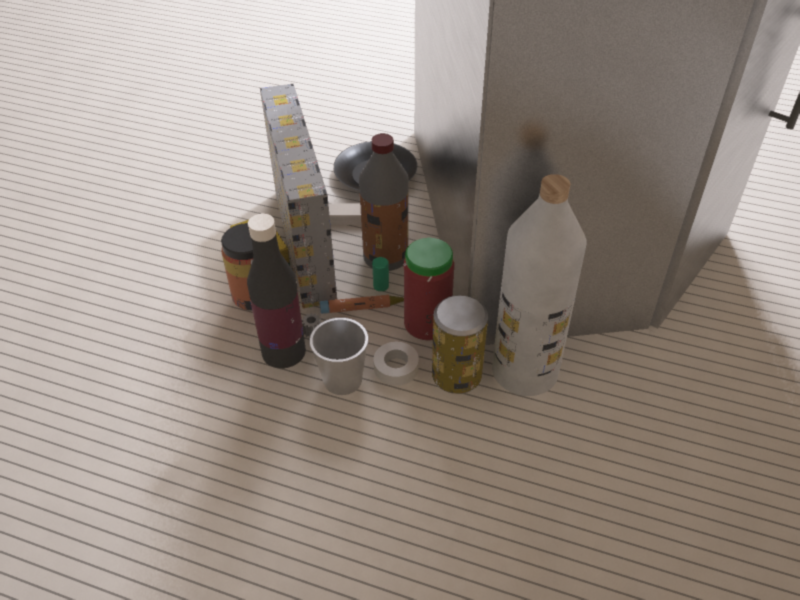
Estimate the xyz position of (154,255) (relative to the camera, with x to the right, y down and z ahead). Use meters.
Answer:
(-0.375, -0.068, 1.229)

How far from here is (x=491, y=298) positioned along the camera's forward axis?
40.67 inches

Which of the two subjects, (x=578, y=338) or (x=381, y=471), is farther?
(x=578, y=338)

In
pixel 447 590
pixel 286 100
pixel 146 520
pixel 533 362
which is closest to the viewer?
pixel 447 590

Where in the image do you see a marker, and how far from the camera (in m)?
(359, 303), 1.134 m

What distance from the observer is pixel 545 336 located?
0.955m

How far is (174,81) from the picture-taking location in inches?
62.00

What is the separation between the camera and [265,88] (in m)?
1.186

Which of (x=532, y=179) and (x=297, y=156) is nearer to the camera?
(x=532, y=179)

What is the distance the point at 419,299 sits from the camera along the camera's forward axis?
3.424 feet

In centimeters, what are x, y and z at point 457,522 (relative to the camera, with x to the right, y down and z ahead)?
(6.5, 25.3, 91.6)

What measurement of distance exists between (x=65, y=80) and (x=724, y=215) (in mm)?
1241

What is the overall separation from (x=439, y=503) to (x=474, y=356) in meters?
0.182

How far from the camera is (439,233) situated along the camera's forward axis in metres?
1.238

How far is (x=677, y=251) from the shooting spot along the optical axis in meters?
1.014

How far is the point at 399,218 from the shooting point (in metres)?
1.136

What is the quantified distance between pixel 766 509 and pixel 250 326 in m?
0.693

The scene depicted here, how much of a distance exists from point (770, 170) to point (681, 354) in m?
0.474
